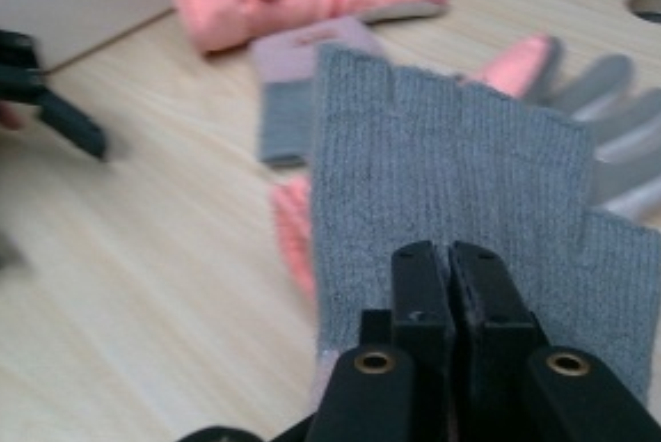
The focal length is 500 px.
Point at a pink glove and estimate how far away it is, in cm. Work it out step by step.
Pixel: (241, 5)
Edges: (179, 11), (440, 11)
Size in the image = 440 - 179 = 261 px
Physical size ≈ 17.9 cm
Depth = focal length * physical size / size in the image = 500 * 17.9 / 261 = 34.3 cm
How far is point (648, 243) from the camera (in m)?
0.134
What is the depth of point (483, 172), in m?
0.145
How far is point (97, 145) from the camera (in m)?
0.279
